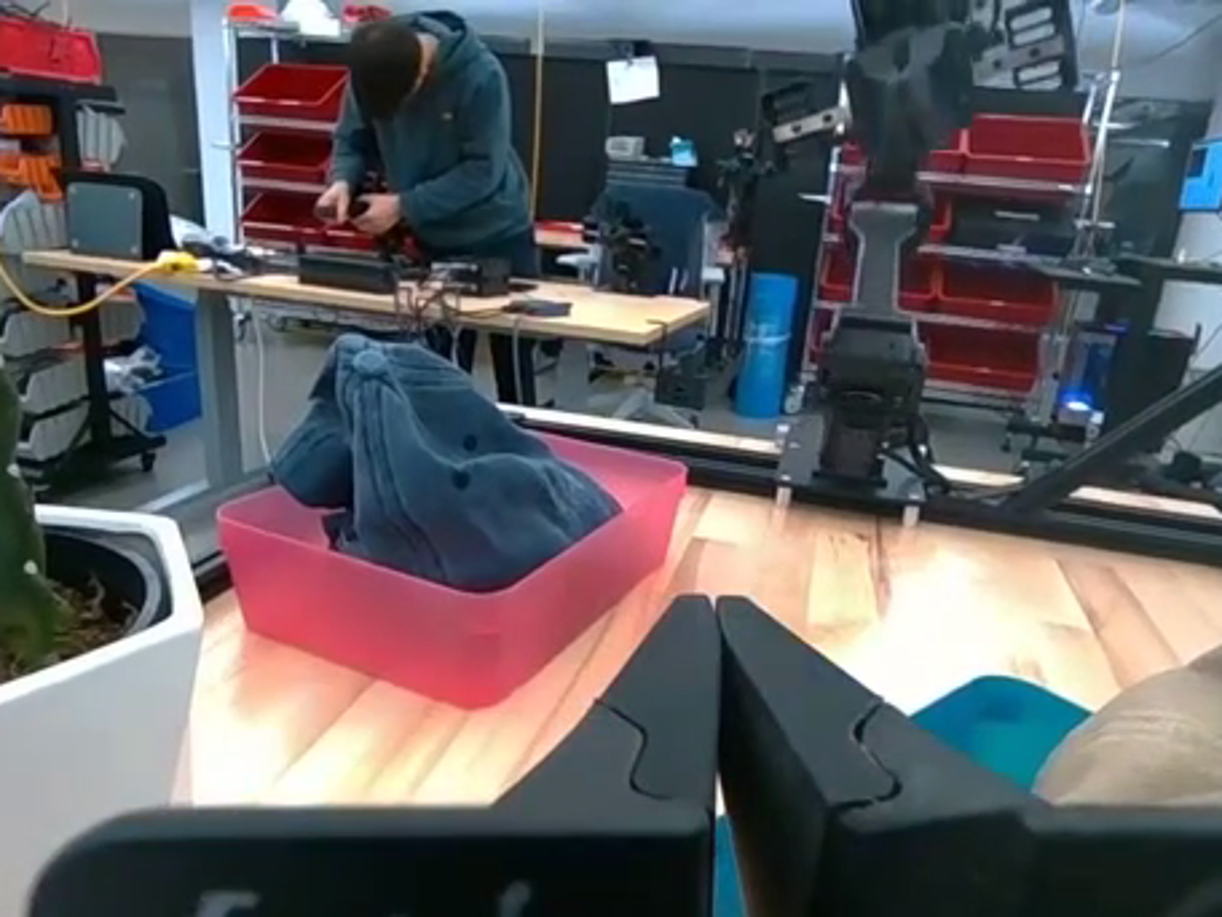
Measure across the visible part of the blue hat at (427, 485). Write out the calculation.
Real size ~ 11.4 cm
Opposite edges: (367, 558), (494, 406)
Apparent size = sqrt((494 - 367)**2 + (558 - 406)**2) = 198 px
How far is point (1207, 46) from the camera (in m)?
4.033
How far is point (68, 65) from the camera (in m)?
2.563
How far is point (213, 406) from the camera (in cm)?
299.1
